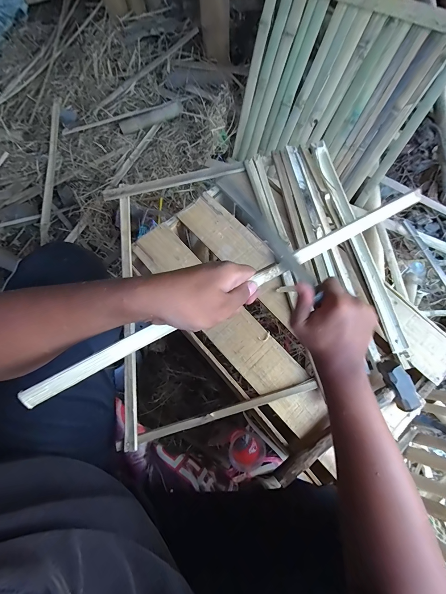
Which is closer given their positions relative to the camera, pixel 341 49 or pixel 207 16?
pixel 341 49

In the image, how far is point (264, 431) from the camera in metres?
0.787

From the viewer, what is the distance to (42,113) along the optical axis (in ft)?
3.402

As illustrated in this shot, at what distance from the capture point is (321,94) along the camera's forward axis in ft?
2.488

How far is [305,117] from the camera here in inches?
31.59

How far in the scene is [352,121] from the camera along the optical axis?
0.762m

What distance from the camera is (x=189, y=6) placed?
115.4 cm

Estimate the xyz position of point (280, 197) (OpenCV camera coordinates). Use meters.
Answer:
(0.126, -0.219, 0.599)

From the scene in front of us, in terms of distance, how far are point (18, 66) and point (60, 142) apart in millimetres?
438

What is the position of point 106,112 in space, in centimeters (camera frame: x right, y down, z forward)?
(-43.8, -69.8, 102.9)

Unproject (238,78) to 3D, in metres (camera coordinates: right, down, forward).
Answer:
(0.056, -0.813, 1.011)

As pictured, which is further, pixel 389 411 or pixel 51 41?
pixel 51 41

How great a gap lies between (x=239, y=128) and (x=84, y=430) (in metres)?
0.941

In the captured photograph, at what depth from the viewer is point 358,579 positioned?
269 millimetres

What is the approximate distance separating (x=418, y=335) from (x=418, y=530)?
348mm

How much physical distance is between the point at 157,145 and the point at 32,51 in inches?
27.98

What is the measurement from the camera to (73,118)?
1020 millimetres

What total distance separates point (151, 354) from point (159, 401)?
0.136m

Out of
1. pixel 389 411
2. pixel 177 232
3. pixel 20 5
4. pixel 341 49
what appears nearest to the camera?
pixel 389 411

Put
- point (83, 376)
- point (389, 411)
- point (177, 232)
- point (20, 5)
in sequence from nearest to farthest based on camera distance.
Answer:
point (83, 376), point (389, 411), point (177, 232), point (20, 5)

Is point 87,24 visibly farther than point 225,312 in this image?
Yes

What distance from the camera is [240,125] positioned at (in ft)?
2.931

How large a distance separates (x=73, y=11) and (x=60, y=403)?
1.657 meters
